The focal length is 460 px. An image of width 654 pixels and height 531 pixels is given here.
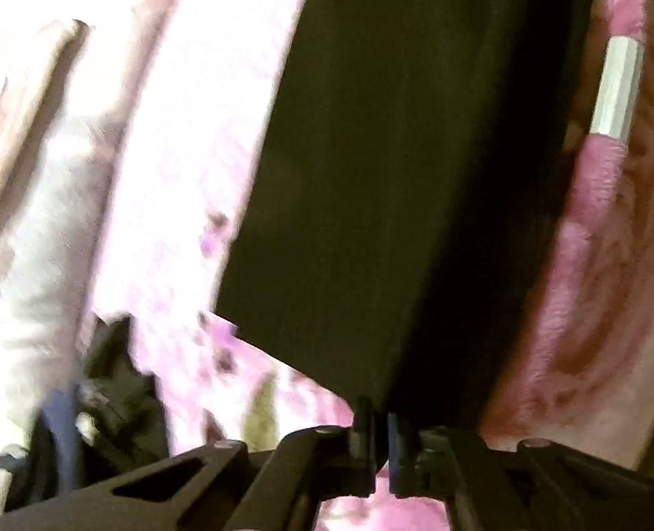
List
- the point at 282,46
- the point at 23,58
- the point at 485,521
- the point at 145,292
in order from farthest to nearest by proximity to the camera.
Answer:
the point at 23,58, the point at 145,292, the point at 282,46, the point at 485,521

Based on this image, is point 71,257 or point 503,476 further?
point 71,257

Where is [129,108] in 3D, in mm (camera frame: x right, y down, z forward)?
(-333, -264, 691)

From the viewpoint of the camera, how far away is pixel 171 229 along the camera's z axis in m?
0.436

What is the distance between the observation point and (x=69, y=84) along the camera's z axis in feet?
2.241

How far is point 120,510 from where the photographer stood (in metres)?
0.064

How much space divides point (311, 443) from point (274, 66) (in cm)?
30.6

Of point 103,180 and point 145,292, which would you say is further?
point 103,180

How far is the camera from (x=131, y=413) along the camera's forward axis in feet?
1.260

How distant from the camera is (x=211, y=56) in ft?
1.485

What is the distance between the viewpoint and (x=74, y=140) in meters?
0.683

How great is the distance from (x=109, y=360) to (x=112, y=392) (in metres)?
0.051

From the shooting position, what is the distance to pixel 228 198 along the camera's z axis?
0.346 meters

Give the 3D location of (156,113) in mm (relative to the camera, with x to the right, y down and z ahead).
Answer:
(-232, -206, 571)

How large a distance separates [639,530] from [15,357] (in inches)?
33.30

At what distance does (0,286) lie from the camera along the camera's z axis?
64.9 centimetres

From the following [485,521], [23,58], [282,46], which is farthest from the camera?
[23,58]

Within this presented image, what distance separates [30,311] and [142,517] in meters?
0.777

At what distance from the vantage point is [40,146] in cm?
67.0

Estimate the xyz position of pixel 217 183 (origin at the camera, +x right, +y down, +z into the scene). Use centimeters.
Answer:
(-9.0, -6.8, 36.7)

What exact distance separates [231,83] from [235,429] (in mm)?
291

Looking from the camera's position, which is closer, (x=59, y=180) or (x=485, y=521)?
(x=485, y=521)

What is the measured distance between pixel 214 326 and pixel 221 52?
0.282 metres
